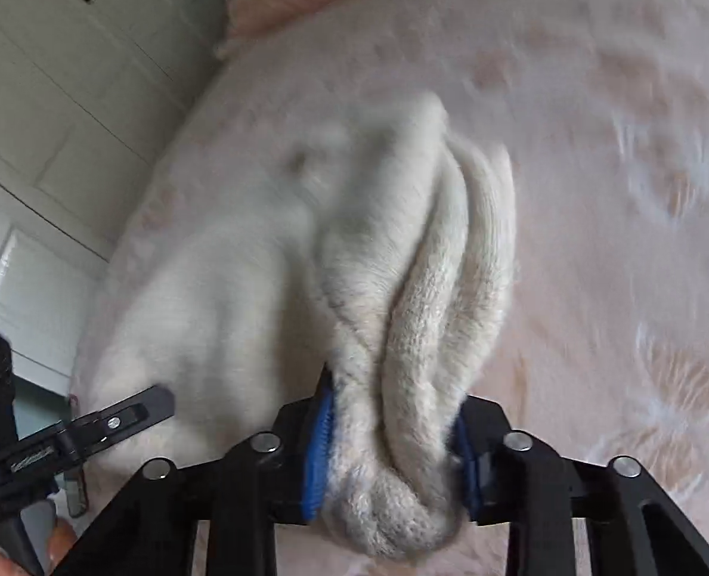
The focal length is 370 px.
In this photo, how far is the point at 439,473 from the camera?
0.09 m

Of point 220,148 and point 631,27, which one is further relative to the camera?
point 220,148

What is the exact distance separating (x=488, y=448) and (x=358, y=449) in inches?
1.53

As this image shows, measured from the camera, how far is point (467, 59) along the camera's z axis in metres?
0.31

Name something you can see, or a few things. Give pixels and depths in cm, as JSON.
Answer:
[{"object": "knit", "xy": [418, 299], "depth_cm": 11.8}, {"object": "bedspread", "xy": [686, 179], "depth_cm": 15.0}]

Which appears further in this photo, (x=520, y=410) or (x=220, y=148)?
(x=220, y=148)

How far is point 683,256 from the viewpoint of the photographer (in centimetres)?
13.8

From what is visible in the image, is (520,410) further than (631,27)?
No

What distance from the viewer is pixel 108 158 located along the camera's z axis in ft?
3.42

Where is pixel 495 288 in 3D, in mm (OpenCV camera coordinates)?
(47, 0, 119)

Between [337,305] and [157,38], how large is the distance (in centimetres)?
169.5

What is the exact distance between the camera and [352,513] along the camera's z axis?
0.304 feet

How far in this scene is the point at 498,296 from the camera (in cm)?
11.8

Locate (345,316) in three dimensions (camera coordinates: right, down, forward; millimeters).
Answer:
(-3, 9, 122)

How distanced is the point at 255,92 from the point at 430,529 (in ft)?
2.10

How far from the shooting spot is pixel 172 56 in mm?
1224

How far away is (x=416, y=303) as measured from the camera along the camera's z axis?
117mm

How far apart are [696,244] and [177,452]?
11.96 inches
